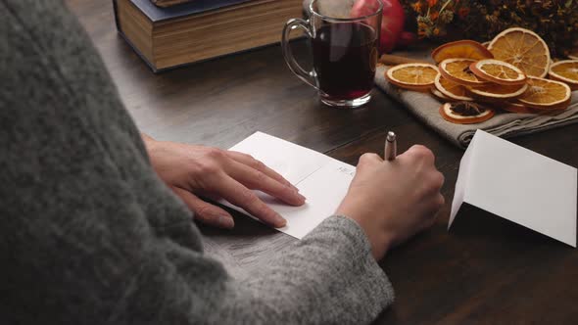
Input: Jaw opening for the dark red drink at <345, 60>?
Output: 0.072 m
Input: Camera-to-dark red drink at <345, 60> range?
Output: 1.106 m
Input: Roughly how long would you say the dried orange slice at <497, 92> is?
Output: 0.065 m
